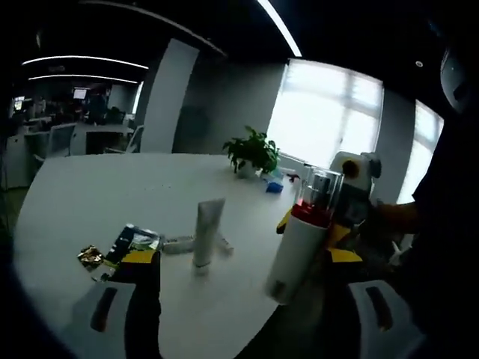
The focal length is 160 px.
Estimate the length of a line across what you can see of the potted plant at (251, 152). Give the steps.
True span ≈ 31.7 cm
Edge pixels: (240, 138), (267, 173)
Span in pixels = √((267 − 240)² + (173 − 138)²) = 44 px
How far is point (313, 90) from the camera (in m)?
2.089
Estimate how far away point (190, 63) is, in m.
2.437
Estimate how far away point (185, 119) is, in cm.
360.5
